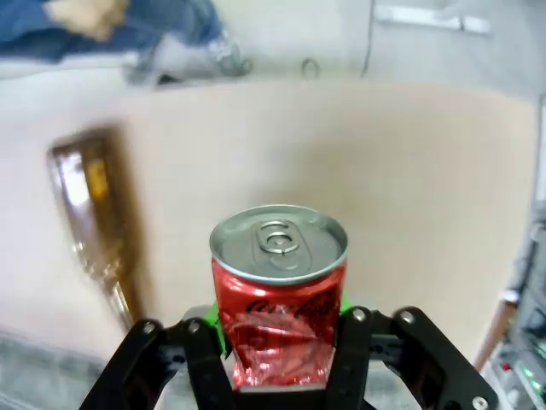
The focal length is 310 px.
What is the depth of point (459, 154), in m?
0.18
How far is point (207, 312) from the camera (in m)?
0.12
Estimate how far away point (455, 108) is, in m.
0.17
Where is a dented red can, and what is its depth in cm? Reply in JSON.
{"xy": [279, 291], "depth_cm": 10.0}
